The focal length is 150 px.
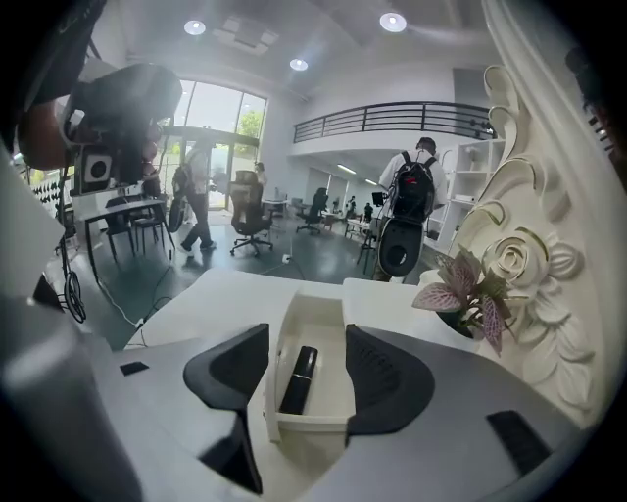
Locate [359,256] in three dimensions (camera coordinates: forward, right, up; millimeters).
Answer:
(2573, 822, -121)

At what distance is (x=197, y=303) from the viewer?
0.716ft

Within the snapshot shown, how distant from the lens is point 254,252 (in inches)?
84.82

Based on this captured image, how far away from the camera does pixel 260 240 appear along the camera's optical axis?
7.439ft

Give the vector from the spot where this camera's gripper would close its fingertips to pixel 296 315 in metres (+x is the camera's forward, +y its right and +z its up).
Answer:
(0.086, -0.016, -0.037)

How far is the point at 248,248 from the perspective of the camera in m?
2.232

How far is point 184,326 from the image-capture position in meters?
0.167

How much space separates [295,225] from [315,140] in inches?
101.08

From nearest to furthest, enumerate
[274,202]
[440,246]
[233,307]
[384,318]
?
[384,318] → [233,307] → [440,246] → [274,202]

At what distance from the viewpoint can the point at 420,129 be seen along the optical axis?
6.546 ft

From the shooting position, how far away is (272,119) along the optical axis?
3.620 metres

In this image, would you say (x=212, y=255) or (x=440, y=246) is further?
(x=212, y=255)

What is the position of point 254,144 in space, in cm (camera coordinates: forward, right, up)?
(381.3, -181.2, 323.6)

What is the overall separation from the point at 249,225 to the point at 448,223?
8.008 feet

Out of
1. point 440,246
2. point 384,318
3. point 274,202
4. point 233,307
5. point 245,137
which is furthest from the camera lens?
point 245,137

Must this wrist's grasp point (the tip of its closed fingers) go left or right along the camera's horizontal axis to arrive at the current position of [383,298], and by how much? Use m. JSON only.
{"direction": "right", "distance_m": 0.098}

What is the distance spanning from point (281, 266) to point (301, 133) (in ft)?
14.723

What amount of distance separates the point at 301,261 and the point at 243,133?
4.301 metres

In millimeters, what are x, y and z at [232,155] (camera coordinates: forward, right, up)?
(3616, -2375, 2786)

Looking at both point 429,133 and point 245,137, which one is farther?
point 245,137

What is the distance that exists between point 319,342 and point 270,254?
2.117 metres

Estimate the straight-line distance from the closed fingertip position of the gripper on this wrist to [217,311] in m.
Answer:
0.198

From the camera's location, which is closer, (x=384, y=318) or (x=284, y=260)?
(x=384, y=318)

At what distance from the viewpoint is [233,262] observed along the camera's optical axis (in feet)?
5.888

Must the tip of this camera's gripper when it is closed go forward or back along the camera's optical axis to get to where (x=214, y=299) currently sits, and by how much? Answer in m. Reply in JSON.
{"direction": "forward", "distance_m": 0.133}

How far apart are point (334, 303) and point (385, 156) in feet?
12.404

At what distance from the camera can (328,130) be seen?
11.133ft
